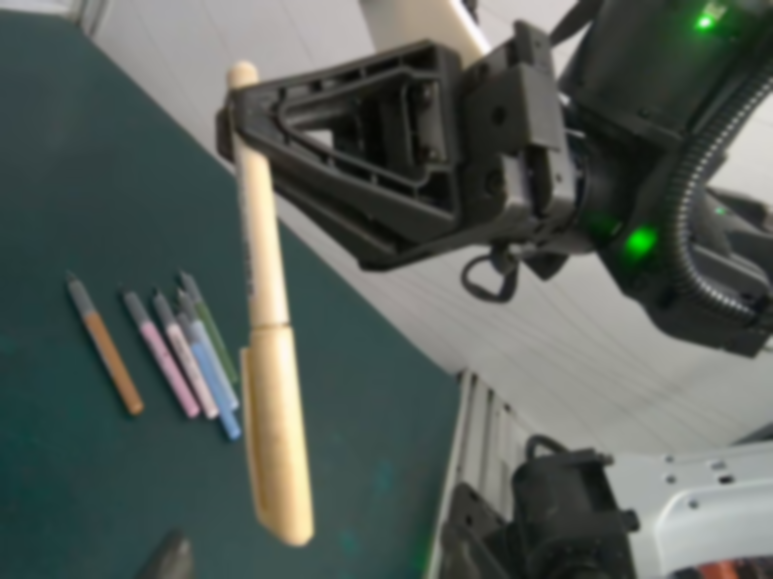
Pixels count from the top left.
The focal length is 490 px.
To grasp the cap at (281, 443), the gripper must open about 17 mm.
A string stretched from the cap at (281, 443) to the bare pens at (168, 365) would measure 267 mm.
